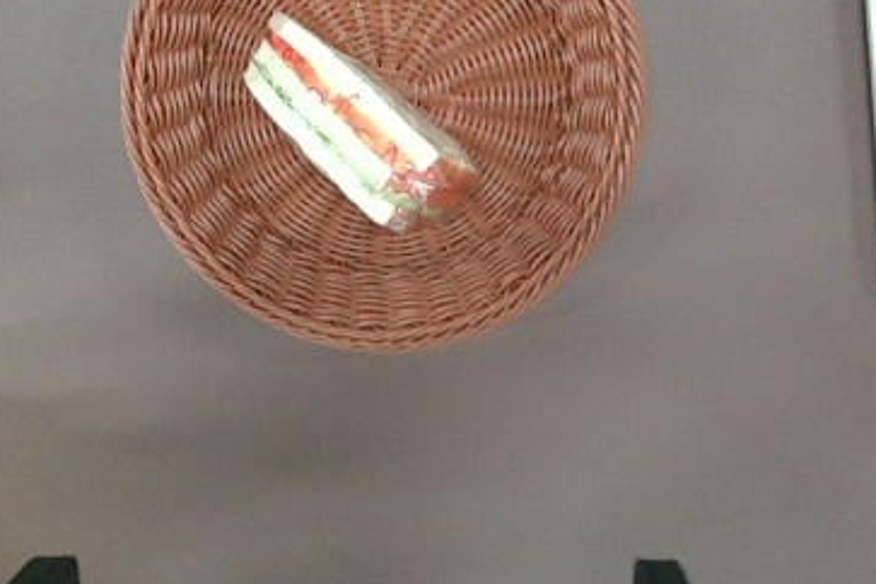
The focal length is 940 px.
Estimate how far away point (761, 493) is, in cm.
65.2
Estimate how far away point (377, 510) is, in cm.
64.8
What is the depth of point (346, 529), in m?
0.651
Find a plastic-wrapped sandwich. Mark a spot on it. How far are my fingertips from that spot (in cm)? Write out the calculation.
Where the fingertips would meet: at (364, 573), depth: about 16.3 cm
Plastic-wrapped sandwich: at (392, 162), depth: about 46.4 cm
Ahead = object depth - fingertip depth = 46.4 - 16.3 = 30.1 cm
Right of the fingertips: about -0.8 cm
Down from the fingertips: about -10.7 cm
Straight-line distance = sqrt(ahead^2 + right^2 + down^2) = sqrt(30.1^2 + (-0.8)^2 + (-10.7)^2) = 32.0 cm
